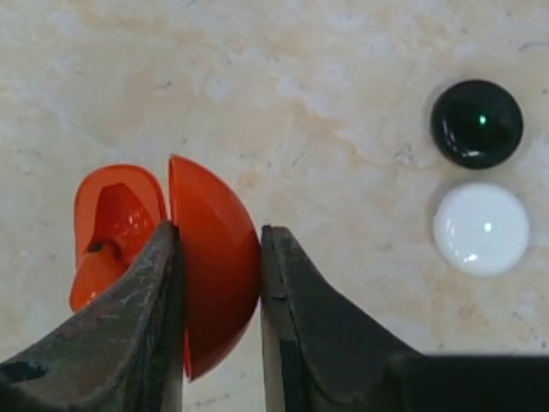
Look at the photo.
### How far away from the viewer does pixel [319, 29] sit (inches)?
15.2 in

### So how far away from us is pixel [164, 242] in this picture (inches)?
5.1 in

### Is it pixel [92, 323] or pixel [60, 115] that's farther from the camera?
pixel [60, 115]

### I'd like the distance from the camera to pixel [243, 51]. In inches, please.
15.1 in

### Need the closer of pixel [416, 411] and pixel [175, 32] to the camera.
pixel [416, 411]

### what is distance between pixel [243, 51] and pixel [416, 411]
In inches, please.
14.2 in

### Judging from the image, how far is pixel [319, 29] from pixel [175, 32] (inches)?
3.2 in

